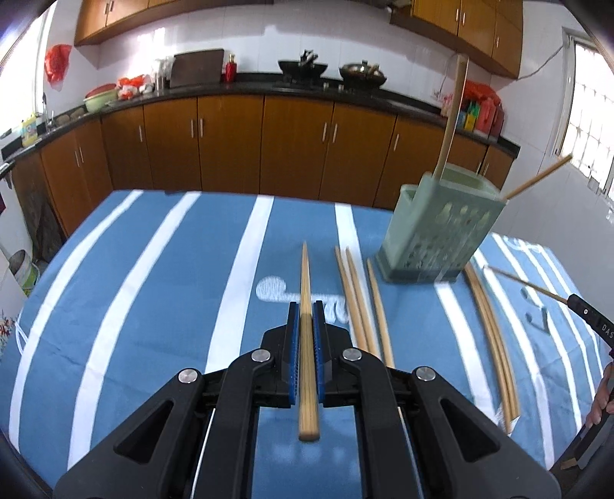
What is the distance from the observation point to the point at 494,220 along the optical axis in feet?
0.73

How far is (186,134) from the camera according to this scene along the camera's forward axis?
1141mm

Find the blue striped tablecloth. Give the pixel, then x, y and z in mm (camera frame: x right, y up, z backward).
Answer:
(173, 292), at (-145, -47, -227)

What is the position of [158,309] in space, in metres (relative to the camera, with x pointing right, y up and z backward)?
(-0.154, -0.063, -0.207)

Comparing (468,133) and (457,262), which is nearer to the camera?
(457,262)

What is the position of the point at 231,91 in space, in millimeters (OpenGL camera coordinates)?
(-396, 843, -1017)

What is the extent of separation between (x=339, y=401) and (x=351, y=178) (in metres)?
1.48

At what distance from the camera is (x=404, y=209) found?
242 mm

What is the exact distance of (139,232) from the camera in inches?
11.33

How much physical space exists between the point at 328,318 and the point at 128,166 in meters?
1.68

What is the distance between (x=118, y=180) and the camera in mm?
1248

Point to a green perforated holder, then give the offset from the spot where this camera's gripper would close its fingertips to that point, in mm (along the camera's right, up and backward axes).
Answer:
(441, 227), offset (147, 59, -95)

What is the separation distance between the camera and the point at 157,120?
3.425 feet

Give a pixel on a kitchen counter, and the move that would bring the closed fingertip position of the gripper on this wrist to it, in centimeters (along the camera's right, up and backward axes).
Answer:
[269,88], offset (-19.7, 89.0, -91.7)

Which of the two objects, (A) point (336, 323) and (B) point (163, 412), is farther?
(A) point (336, 323)

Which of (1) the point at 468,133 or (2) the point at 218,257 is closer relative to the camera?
(2) the point at 218,257

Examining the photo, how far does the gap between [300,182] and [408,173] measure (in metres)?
0.72

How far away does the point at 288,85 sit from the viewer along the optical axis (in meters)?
1.19

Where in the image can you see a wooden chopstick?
(305, 276)

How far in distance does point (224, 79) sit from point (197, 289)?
69.08 inches

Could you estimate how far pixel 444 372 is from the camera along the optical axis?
7.52 inches
